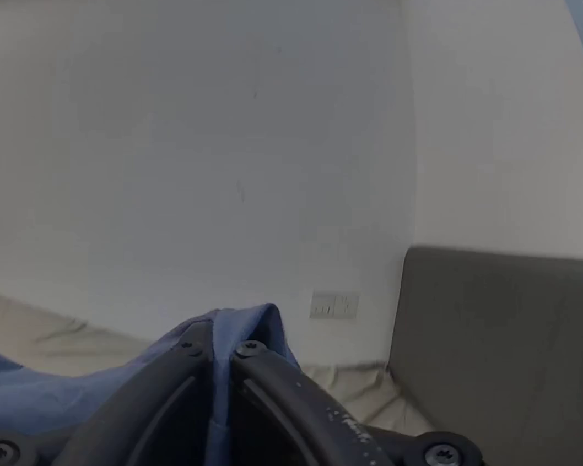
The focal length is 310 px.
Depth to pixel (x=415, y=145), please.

119.7 centimeters.

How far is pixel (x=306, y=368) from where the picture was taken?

114.2 centimeters.

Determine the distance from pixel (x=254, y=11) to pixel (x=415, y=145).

90.2 centimeters.

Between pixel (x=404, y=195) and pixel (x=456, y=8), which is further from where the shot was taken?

Pixel (x=404, y=195).

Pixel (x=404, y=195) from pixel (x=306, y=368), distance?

75.6 centimeters.

